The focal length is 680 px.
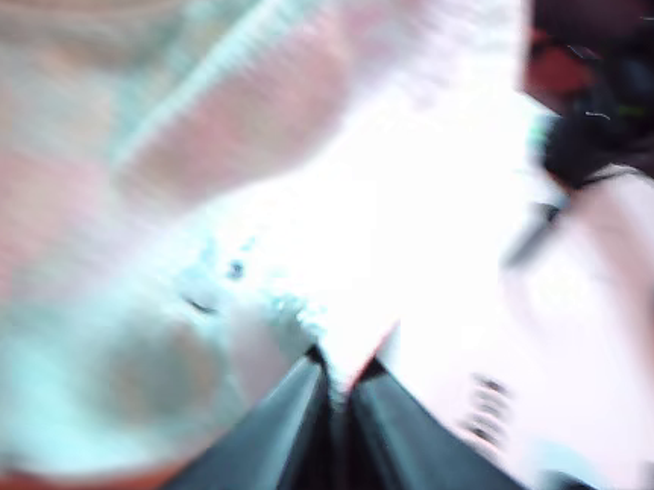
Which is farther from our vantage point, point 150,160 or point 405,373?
point 405,373

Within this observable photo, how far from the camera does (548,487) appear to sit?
18.69 inches

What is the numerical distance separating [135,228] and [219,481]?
0.314 metres

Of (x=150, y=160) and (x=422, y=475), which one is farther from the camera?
(x=150, y=160)

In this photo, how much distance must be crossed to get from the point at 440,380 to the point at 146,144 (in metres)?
0.245

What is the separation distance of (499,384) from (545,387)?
0.041 m

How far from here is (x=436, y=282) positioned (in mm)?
494

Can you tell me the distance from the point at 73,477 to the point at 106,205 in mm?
143

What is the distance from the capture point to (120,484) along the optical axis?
343 mm

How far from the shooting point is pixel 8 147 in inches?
14.94

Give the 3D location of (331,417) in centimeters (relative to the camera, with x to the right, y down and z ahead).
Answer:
(0.1, 2.9, 11.8)

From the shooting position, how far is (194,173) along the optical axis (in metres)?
0.383

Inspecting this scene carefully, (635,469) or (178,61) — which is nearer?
(178,61)

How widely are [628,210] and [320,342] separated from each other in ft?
1.846

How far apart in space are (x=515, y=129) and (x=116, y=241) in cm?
35.7

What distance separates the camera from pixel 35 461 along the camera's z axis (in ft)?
1.091

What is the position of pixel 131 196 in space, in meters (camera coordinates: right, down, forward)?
(-0.112, -0.028, 0.388)

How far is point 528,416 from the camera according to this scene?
19.20 inches

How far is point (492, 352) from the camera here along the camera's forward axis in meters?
0.493

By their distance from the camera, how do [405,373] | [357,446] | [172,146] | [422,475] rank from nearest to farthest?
[422,475]
[357,446]
[172,146]
[405,373]

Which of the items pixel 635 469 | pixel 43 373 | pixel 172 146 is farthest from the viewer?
pixel 635 469

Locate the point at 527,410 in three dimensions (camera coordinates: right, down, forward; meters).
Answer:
(0.139, 0.115, 0.489)

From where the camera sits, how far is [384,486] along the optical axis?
89 mm
